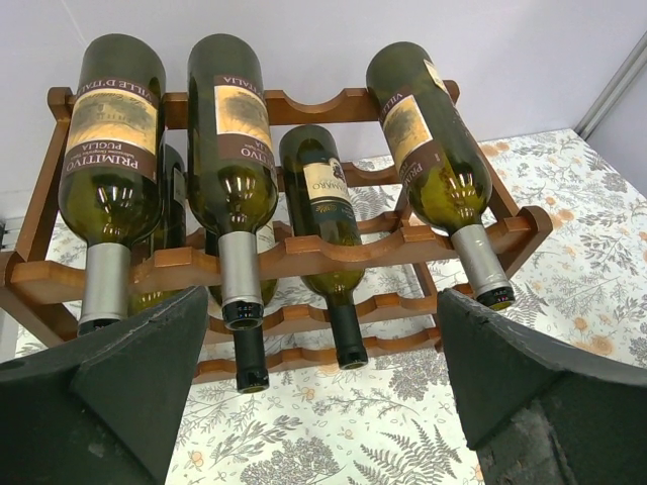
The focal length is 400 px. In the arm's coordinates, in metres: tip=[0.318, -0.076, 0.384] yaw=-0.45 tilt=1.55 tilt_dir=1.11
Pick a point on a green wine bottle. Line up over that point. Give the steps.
Green wine bottle: at (169, 234)
Spot straight below the gripper: (292, 472)
Gap right in the image ≈ -0.143 m
Gap up in the image ≈ 0.188 m
Image right, in the arm's axes = (cos(yaw), sin(yaw)) = (cos(-0.45), sin(-0.45)) = (0.900, -0.435)
Image up, in the arm's axes = (-sin(yaw), cos(yaw)) = (0.435, 0.900)
Move = gap right * image right + gap up * image up = -0.143 * (0.900, -0.435) + 0.188 * (0.435, 0.900) = (-0.047, 0.231) m
New position = tip + move = (0.318, -0.076) + (-0.047, 0.231) = (0.271, 0.155) m
Length of the move = sqrt((-0.047)^2 + 0.231^2) = 0.236 m
Lined up to begin with (within 0.02 m)? 0.236 >= 0.02, so no
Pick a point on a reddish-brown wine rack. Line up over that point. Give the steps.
Reddish-brown wine rack: at (34, 287)
Spot straight below the gripper: (292, 472)
Gap right in the image ≈ -0.190 m
Gap up in the image ≈ 0.068 m
Image right, in the arm's axes = (cos(yaw), sin(yaw)) = (cos(-0.45), sin(-0.45)) = (0.900, -0.435)
Image up, in the arm's axes = (-sin(yaw), cos(yaw)) = (0.435, 0.900)
Move = gap right * image right + gap up * image up = -0.190 * (0.900, -0.435) + 0.068 * (0.435, 0.900) = (-0.141, 0.144) m
New position = tip + move = (0.318, -0.076) + (-0.141, 0.144) = (0.177, 0.068) m
Length of the move = sqrt((-0.141)^2 + 0.144^2) = 0.202 m
Lined up to begin with (within 0.02 m)? 0.202 >= 0.02, so no
